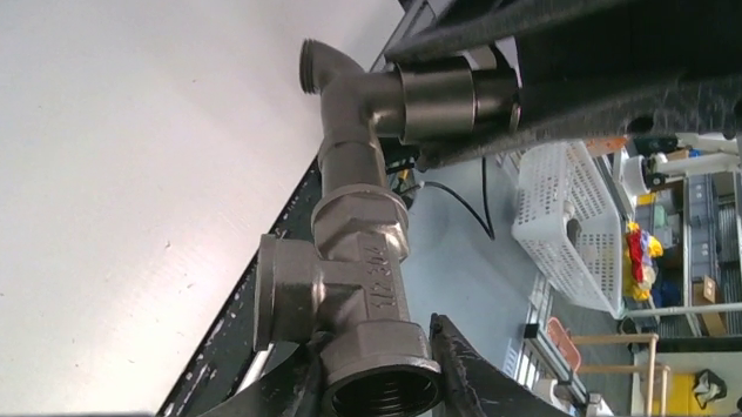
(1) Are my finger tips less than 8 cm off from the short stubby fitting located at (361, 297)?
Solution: yes
